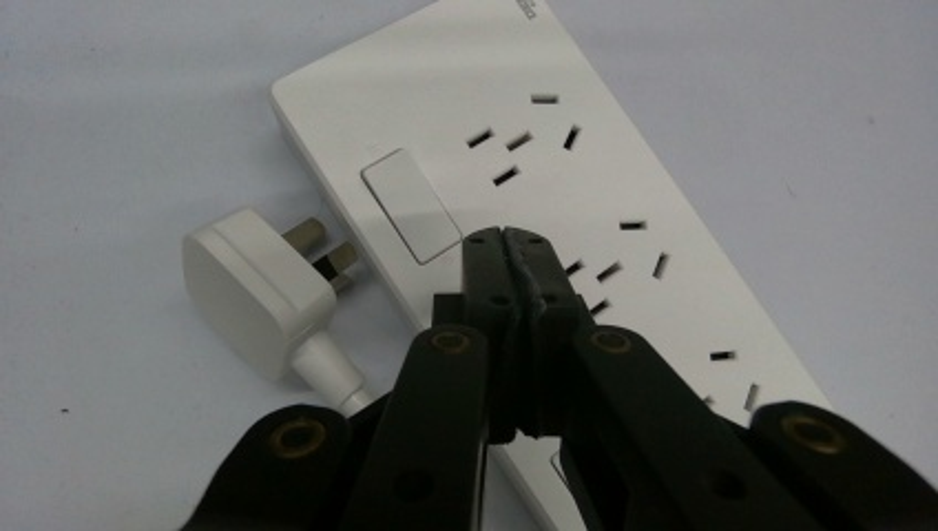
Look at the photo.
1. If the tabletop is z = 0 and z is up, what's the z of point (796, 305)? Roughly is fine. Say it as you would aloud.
Zero centimetres.
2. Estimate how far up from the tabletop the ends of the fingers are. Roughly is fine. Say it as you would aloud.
Four centimetres.
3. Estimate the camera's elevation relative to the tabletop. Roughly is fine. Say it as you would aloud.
Fifteen centimetres.
